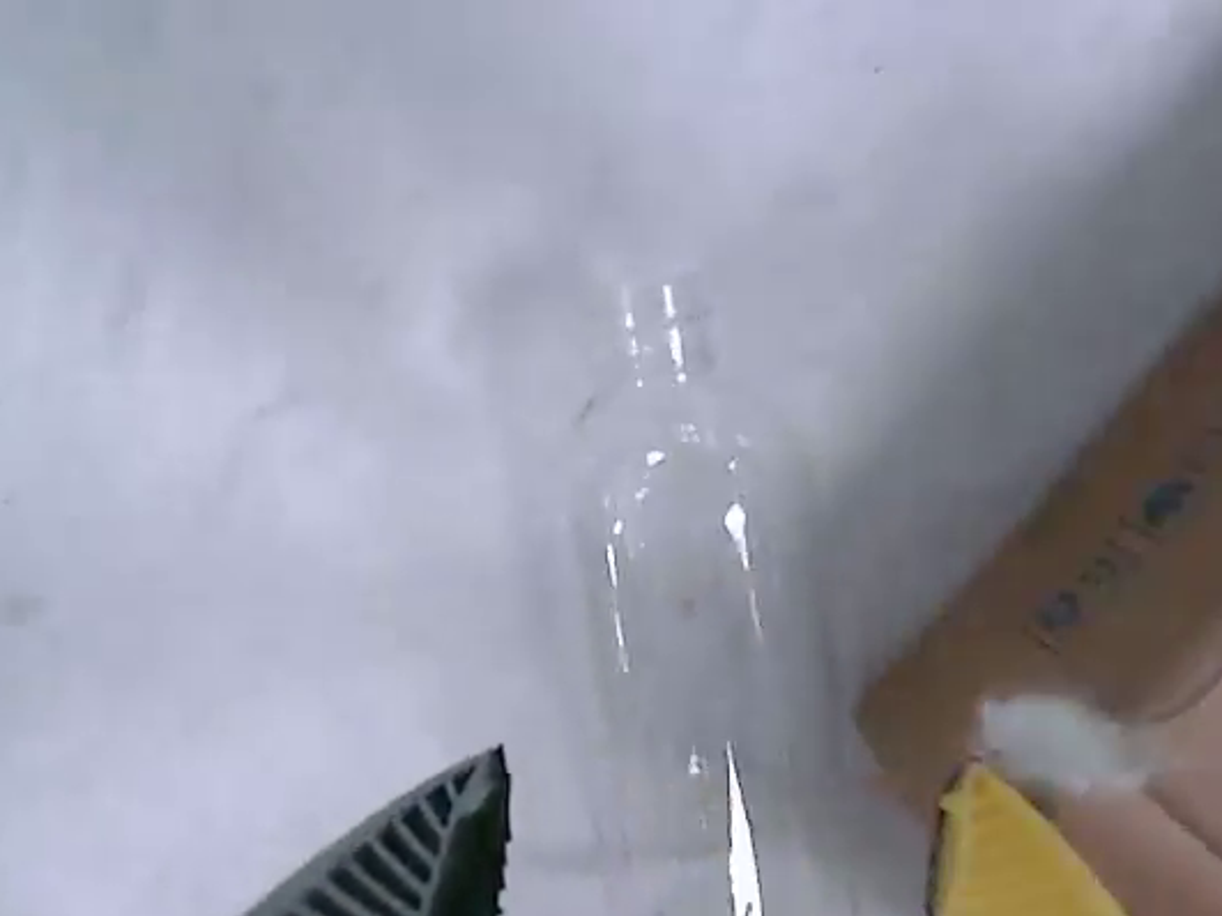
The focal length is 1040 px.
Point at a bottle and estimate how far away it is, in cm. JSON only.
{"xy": [714, 772], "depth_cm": 20.6}
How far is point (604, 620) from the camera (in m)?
0.193
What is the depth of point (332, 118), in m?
0.162
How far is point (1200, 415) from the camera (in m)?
0.162
